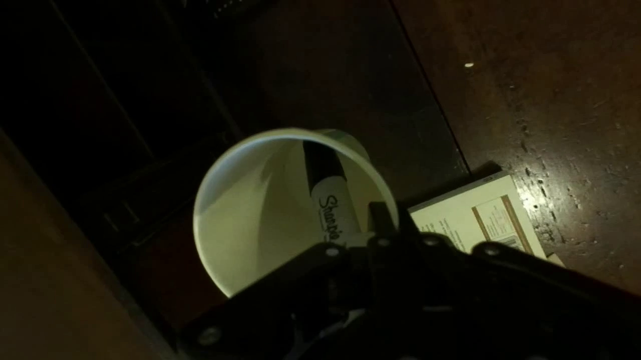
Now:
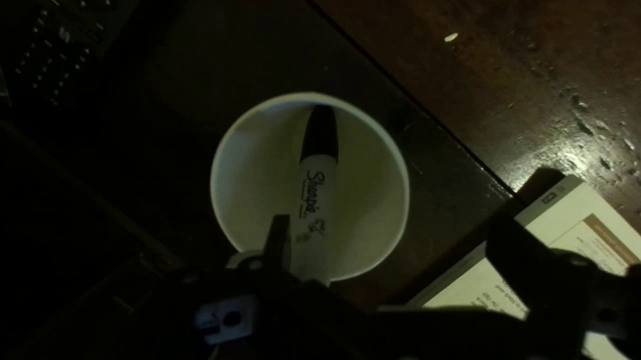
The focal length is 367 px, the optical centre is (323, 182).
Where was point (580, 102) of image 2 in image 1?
[526, 130]
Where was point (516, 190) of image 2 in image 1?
[471, 169]
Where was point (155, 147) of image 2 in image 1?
[260, 66]
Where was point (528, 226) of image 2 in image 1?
[469, 190]
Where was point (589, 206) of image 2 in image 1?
[507, 190]
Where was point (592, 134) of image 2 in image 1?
[526, 151]
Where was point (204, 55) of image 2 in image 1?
[315, 19]
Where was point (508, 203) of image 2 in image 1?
[464, 176]
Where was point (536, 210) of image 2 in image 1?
[477, 184]
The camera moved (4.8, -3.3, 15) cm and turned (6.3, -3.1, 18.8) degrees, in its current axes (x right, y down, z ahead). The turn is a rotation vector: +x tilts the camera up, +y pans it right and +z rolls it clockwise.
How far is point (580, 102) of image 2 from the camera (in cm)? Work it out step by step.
In image 1: (526, 130)
Lens distortion: small
Without the rotation = (526, 130) rotated by (-6.3, 3.1, -18.8) degrees = (526, 103)
Parallax in x = 526 - 580 = -54 px
Pixels from centre = 526 - 323 = 203 px
Depth = (focal length * move right - pixels from centre * move ahead) / parallax = (367 * 4.8 - 203 * 15) / (-54) = (1761.6 - 3045) / (-54) = -1283.4 / (-54) = 23.8 cm
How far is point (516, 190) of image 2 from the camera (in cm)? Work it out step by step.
In image 1: (471, 169)
Lens distortion: small
Without the rotation = (471, 169) rotated by (-6.3, 3.1, -18.8) degrees = (488, 158)
Parallax in y = 158 - 190 = -32 px
Pixels from centre = 158 - 182 = -24 px
Depth = (focal length * move down - pixels from centre * move ahead) / parallax = (367 * (-3.3) - (-24) * 15) / (-32) = (-1211.1 - (-360)) / (-32) = -851.1 / (-32) = 26.6 cm
